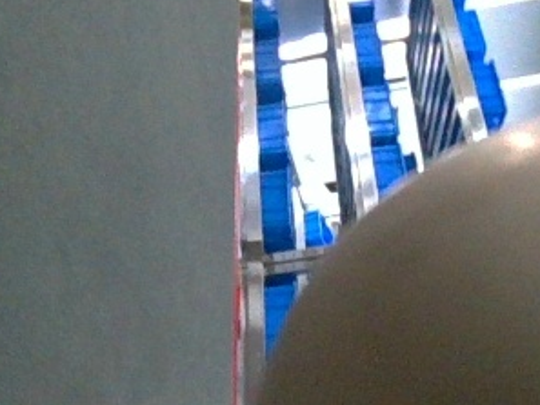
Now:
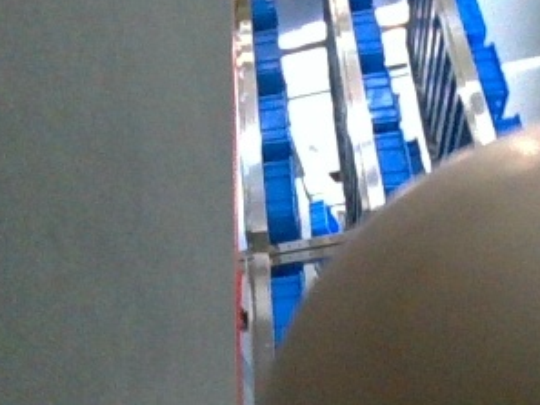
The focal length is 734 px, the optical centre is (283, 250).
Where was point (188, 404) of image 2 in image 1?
out of view
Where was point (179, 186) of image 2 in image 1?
[182, 198]
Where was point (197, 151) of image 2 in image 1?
[200, 164]
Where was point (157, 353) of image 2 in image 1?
[157, 366]
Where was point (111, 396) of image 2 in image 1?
out of view
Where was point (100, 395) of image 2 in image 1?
out of view
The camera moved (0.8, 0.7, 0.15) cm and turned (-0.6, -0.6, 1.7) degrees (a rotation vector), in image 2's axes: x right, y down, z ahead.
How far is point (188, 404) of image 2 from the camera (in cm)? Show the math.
In image 1: out of view, so can't triangulate
Depth by eye ~ 61.9 cm
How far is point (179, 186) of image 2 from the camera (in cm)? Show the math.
In image 1: (182, 198)
Lens distortion: small
With the camera's turn undone = (182, 198) rotated by (0.6, 0.6, -1.7) degrees = (188, 193)
Parallax in x = 188 - 179 = 9 px, too small to triangulate
Depth by eye ~ 68.2 cm
